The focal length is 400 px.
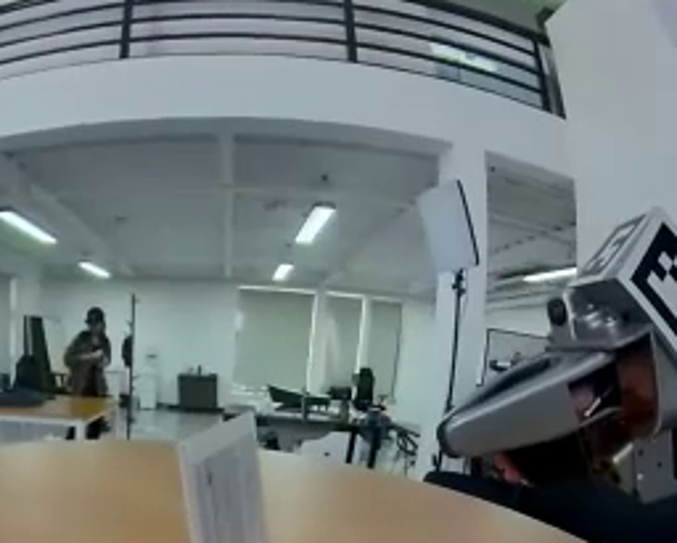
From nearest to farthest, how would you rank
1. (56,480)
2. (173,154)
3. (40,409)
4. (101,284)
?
(56,480) < (40,409) < (173,154) < (101,284)

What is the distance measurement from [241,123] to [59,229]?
10.366 feet

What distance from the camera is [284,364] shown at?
537.1 cm

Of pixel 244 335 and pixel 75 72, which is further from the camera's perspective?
pixel 244 335

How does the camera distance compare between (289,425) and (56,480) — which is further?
(289,425)

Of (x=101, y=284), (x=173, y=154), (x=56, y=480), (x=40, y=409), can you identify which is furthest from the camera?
(x=101, y=284)

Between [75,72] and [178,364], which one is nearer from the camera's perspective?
[75,72]

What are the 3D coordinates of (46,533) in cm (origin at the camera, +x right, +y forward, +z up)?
(-23.7, 22.5, -21.0)

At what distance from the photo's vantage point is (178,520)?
0.318 metres

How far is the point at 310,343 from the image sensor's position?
5.506 meters

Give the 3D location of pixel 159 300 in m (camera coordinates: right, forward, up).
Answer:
(-2.294, 5.093, -0.277)

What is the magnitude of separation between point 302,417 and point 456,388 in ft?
3.023

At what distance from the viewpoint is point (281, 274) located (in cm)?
551.3

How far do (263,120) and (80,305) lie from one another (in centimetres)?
401.5

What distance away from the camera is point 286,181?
3929 millimetres

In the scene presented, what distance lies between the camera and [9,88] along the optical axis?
2194 millimetres

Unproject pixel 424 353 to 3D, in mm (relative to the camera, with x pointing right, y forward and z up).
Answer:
(1212, 5891, -1070)

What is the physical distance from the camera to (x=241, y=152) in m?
3.364

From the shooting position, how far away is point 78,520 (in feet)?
0.871

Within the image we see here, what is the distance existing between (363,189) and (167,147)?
5.858 ft

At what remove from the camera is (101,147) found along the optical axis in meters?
2.959

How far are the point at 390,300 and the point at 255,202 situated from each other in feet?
8.124

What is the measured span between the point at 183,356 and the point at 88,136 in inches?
132.86
